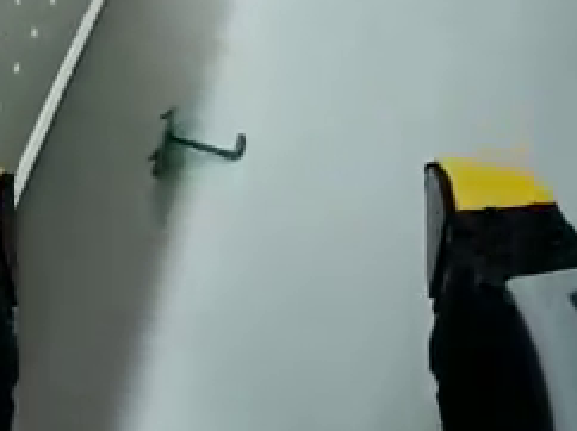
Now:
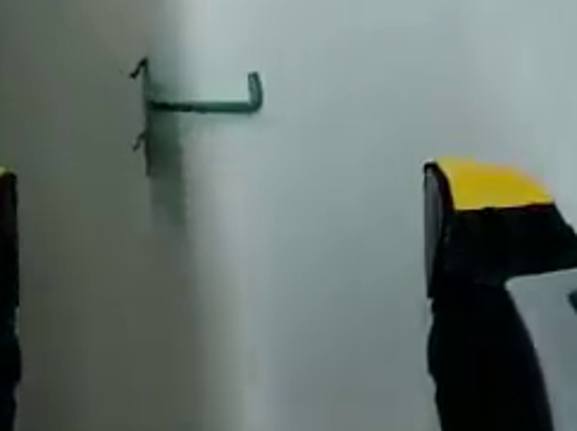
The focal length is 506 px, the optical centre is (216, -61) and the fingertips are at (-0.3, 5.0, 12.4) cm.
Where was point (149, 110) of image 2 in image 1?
[166, 140]
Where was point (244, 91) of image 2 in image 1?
[232, 144]
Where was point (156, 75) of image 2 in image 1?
[178, 119]
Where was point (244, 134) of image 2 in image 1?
[226, 173]
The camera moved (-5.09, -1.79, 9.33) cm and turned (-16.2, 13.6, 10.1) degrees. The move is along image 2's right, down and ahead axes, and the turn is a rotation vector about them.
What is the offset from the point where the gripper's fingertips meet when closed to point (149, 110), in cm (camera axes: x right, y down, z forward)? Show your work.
Match in image 1: (166, 140)
Lens distortion: too large to triangulate
Estimated depth ≈ 17.2 cm
Right of the camera ≈ -2.4 cm
Down from the camera ≈ 6.1 cm
Offset = (right, down, depth) - fingertips = (-2.4, 6.1, 17.2) - (-0.3, 5.0, 12.4) = (-2.1, 1.1, 4.8) cm
Would the fingertips close on that exact spot? no
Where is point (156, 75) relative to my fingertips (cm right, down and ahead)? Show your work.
Match in image 1: (178, 119)
Lens distortion: too large to triangulate
Estimated depth ≈ 18.3 cm
Right of the camera ≈ -2.3 cm
Down from the camera ≈ 5.1 cm
Offset = (right, down, depth) - fingertips = (-2.3, 5.1, 18.3) - (-0.3, 5.0, 12.4) = (-2.0, 0.1, 5.9) cm
Would the fingertips close on that exact spot? no
